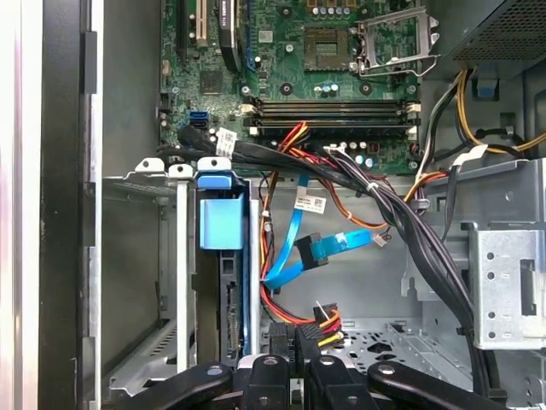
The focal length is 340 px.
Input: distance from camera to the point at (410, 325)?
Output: 33 centimetres
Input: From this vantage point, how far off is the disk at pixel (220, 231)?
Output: 18 centimetres
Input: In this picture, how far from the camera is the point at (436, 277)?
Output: 21 centimetres
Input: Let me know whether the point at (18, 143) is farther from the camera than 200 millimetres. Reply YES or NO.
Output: YES
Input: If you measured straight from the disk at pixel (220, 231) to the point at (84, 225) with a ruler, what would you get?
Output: 7 centimetres
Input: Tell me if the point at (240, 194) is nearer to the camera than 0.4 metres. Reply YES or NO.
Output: YES
